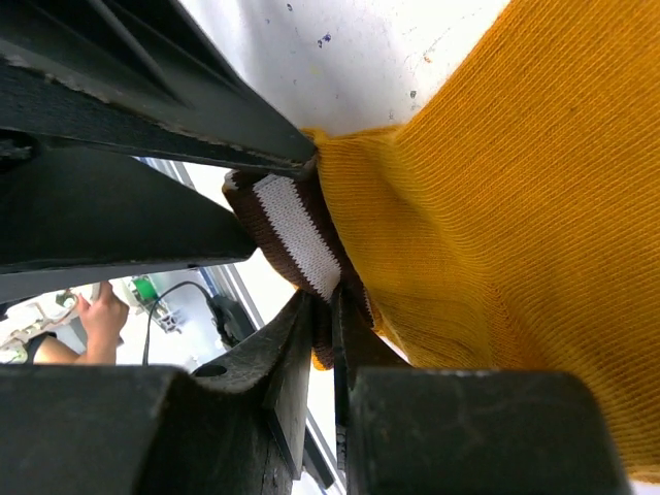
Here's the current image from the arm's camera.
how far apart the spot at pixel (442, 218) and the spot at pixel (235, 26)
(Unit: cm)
10.2 centimetres
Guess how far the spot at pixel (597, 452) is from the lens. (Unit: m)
0.029 metres
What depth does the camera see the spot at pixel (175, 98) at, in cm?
8.8 centimetres
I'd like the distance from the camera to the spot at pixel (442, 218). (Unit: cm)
10.0 centimetres
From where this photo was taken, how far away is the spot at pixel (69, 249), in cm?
10.1 centimetres
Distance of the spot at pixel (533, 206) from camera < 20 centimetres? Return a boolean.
True
